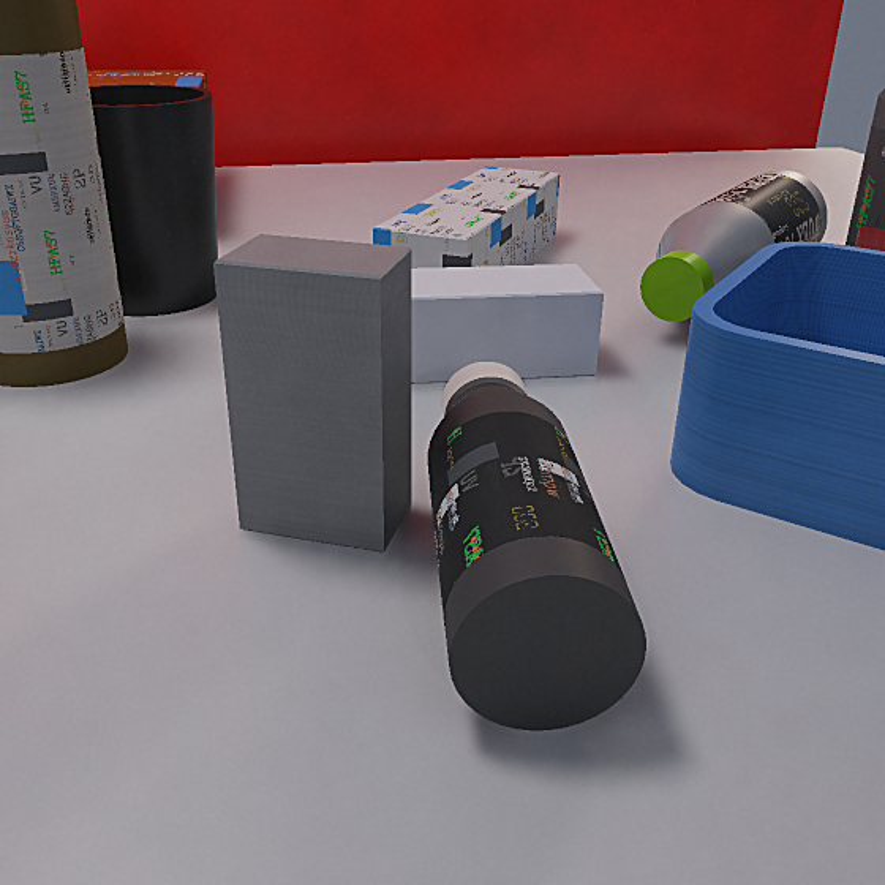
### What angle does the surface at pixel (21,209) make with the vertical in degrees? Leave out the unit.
0

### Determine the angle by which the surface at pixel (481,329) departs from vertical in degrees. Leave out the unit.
0

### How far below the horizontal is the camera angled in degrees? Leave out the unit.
28

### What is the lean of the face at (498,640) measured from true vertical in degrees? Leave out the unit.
0

